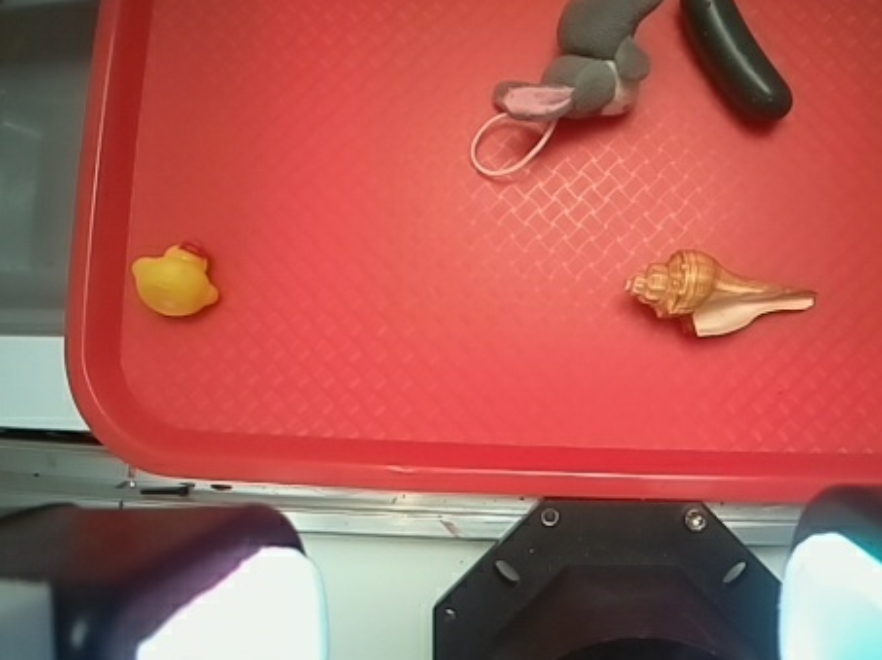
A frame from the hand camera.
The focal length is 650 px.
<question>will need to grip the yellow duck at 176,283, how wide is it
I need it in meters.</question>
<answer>I'd estimate 0.034 m.</answer>
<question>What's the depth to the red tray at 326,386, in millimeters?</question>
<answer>Roughly 296 mm from the viewpoint.</answer>
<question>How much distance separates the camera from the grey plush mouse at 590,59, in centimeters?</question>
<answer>Close to 27.7 cm.</answer>
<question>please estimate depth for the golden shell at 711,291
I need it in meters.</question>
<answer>Approximately 0.280 m.</answer>
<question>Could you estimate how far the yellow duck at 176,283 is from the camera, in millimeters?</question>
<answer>Close to 285 mm.</answer>
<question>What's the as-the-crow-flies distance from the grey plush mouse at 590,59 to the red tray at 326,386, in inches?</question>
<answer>Estimated: 7.4 in.</answer>
